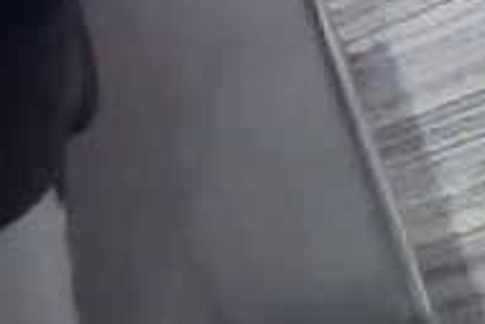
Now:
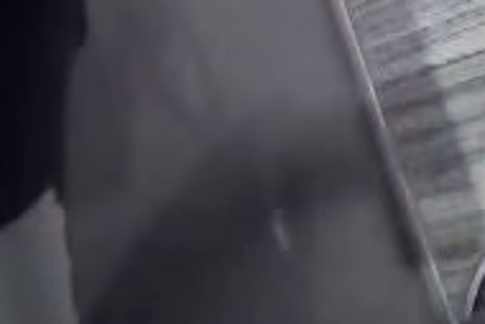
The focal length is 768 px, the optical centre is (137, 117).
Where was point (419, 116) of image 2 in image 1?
[446, 284]
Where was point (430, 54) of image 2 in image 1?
[455, 222]
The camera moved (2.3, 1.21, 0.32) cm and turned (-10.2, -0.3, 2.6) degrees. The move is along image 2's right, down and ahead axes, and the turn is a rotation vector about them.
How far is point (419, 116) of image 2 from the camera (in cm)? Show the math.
Same point in image 1: (446, 284)
Lens distortion: small
With the camera's turn undone = (446, 284) rotated by (10.2, 0.3, -2.6) degrees = (448, 131)
Disparity in x = 448 - 419 = 29 px
Pixels from centre = 448 - 137 = 311 px
Depth = (focal length · move right - pixels from centre · move ahead) / disparity = (768 · 2.3 - 311 · 0.32) / 29 = (1766.4 - 99.52) / 29 = 1666.88 / 29 = 57.5 cm
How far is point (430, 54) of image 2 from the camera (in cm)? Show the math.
Same point in image 1: (455, 222)
Lens distortion: small
With the camera's turn undone = (455, 222) rotated by (10.2, 0.3, -2.6) degrees = (459, 70)
Disparity in x = 459 - 430 = 29 px
Pixels from centre = 459 - 137 = 322 px
Depth = (focal length · move right - pixels from centre · move ahead) / disparity = (768 · 2.3 - 322 · 0.32) / 29 = (1766.4 - 103.04) / 29 = 1663.36 / 29 = 57.4 cm
